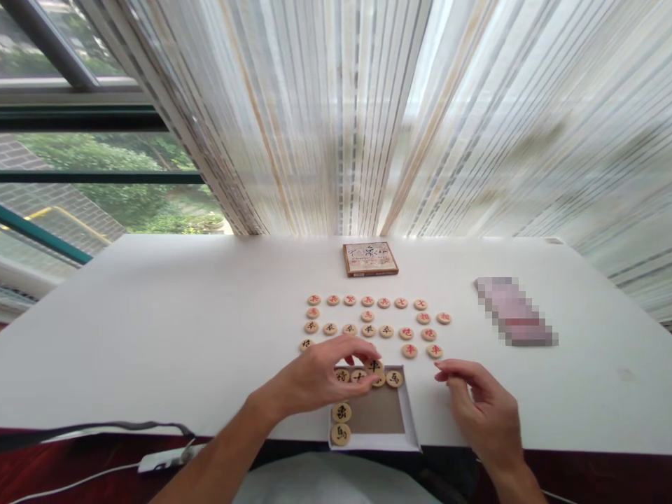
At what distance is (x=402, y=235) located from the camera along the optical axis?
0.611 metres

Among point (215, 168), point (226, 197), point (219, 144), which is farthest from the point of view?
point (226, 197)

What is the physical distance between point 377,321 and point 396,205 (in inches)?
13.05

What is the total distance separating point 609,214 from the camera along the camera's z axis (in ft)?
1.582

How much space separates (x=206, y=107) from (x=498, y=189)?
0.579 m

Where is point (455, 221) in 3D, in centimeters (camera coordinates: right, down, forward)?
(30.6, -10.5, 55.3)

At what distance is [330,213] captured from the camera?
1.816 feet

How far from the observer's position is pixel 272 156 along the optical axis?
1.265ft

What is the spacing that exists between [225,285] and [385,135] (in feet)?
1.657

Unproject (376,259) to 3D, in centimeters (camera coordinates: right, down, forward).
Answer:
(9.6, 2.2, 50.9)

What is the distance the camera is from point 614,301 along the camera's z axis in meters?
0.400

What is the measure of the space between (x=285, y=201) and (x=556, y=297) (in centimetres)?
60.5

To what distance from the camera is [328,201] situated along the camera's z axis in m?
0.512

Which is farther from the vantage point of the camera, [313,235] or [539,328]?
[313,235]

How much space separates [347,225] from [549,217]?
0.521 meters

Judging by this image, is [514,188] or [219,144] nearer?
[219,144]

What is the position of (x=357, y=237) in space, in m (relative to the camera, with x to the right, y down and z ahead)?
(0.061, -0.055, 0.621)

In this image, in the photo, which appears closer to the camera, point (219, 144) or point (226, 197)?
point (219, 144)

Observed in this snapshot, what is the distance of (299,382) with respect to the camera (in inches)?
9.88

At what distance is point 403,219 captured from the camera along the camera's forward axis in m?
0.560

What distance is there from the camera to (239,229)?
1.995 feet

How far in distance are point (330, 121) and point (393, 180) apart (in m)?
0.195

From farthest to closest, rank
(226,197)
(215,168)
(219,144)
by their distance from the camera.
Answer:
(226,197)
(215,168)
(219,144)
